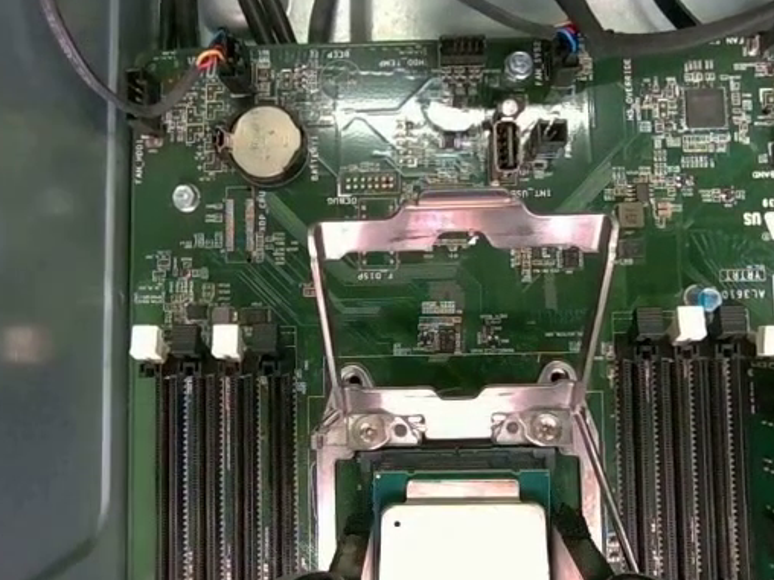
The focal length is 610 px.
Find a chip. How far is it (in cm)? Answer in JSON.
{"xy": [703, 102], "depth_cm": 16.8}
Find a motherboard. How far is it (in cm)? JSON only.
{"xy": [730, 332], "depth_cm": 14.5}
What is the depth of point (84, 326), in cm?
15.2
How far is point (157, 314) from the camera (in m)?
0.168
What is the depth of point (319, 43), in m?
0.184
